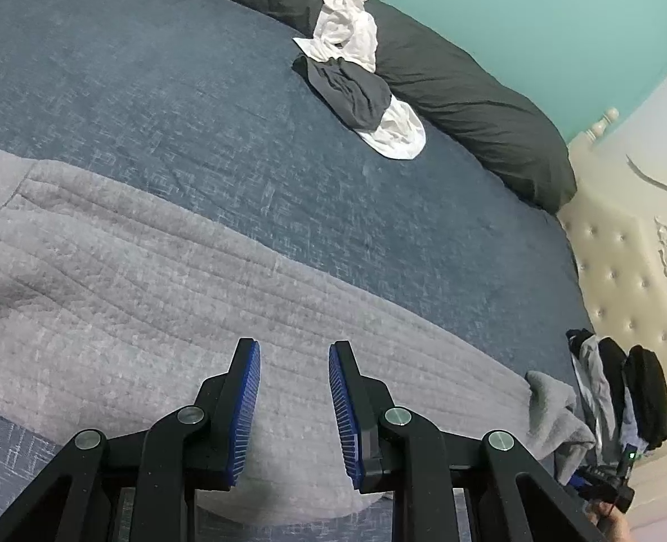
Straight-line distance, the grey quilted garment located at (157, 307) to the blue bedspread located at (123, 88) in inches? My estimate is 11.5 inches.
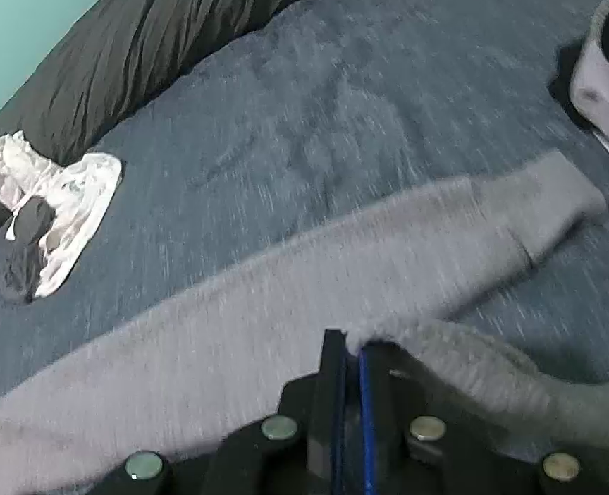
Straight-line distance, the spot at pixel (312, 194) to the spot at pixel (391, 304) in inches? My estimate is 6.6 inches.
